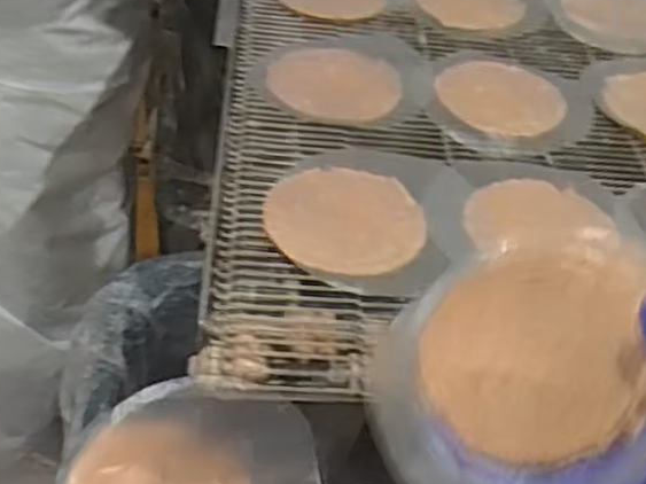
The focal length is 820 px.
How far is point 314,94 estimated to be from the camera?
541 millimetres

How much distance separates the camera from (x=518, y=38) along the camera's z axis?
633 millimetres

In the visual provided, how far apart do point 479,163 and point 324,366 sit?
18.5 centimetres

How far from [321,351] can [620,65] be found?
355 millimetres

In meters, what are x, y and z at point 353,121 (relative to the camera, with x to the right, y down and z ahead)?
(0.020, -0.077, 0.529)

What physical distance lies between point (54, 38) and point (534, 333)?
19.35 inches

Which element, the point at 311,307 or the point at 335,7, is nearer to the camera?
the point at 311,307

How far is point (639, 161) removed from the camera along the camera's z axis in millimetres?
532

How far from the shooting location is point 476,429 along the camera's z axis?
0.968ft

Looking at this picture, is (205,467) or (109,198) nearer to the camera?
(205,467)

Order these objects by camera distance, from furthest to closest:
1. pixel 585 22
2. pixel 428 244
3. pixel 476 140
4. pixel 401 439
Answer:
pixel 585 22, pixel 476 140, pixel 428 244, pixel 401 439

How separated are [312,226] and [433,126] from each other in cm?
13.5

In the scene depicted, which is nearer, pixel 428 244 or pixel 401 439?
pixel 401 439

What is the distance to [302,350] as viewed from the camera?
399 millimetres

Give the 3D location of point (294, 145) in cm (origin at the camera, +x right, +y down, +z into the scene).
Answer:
(-1.7, -5.9, 50.5)

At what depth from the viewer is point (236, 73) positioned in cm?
55.8

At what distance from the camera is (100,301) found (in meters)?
0.633

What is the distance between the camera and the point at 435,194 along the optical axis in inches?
18.45

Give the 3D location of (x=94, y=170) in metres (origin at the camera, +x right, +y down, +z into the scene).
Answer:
(-0.205, -0.064, 0.742)

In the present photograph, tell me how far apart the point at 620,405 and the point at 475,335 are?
2.34 inches

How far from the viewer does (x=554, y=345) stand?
0.305 metres

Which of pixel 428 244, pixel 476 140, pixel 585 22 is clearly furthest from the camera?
pixel 585 22

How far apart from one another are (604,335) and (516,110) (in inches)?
10.89
